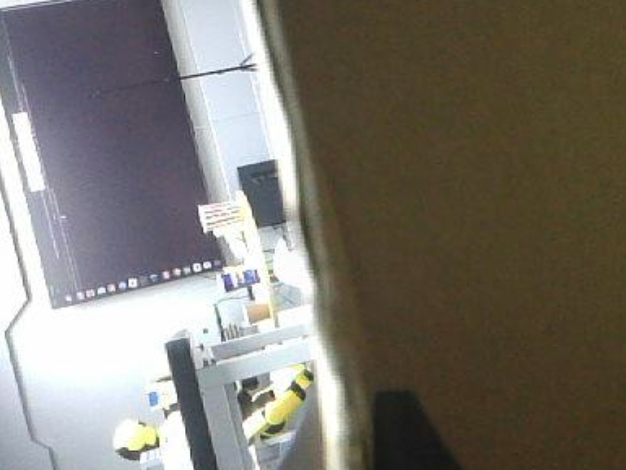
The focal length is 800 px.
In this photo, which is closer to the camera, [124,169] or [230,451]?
[230,451]

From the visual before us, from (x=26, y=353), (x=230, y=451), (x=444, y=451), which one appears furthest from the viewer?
(x=26, y=353)

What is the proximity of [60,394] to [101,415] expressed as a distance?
231 millimetres

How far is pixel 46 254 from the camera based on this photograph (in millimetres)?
4254

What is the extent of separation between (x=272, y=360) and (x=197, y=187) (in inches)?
108.29

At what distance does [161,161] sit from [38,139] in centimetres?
63.8

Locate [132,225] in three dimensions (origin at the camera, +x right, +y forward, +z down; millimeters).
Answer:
(-952, 4321, -51)

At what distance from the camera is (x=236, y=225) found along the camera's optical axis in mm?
3106

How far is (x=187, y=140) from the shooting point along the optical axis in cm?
442.2

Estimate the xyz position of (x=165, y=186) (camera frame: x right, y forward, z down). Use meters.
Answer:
(-0.791, 4.369, -0.262)

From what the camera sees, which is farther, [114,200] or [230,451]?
[114,200]

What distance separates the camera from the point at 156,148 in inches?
173.00

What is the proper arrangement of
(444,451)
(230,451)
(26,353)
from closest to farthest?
(444,451)
(230,451)
(26,353)

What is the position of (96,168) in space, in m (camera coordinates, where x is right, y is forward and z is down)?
(-1.142, 4.344, -0.353)

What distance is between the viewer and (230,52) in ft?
15.000

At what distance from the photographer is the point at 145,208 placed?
434.1 centimetres

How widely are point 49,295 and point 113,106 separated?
1054 millimetres

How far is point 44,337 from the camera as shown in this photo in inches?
165.99

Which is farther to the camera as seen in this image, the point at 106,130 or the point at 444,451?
the point at 106,130

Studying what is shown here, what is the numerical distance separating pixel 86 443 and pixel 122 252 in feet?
3.231

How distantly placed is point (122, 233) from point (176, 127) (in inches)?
25.30

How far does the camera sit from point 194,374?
1.578 metres

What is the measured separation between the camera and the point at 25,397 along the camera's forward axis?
13.740 ft
